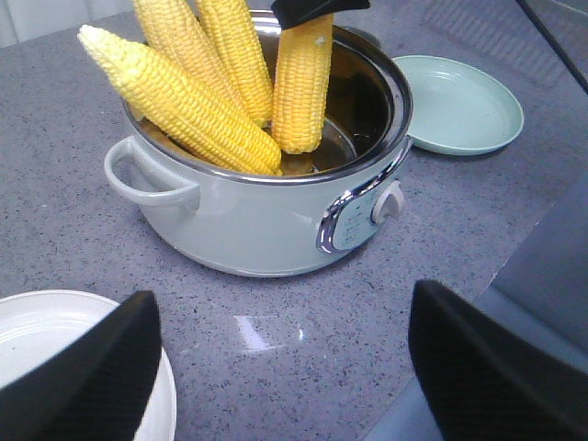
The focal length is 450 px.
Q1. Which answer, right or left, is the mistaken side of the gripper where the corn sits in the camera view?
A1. right

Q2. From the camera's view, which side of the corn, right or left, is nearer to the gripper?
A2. right

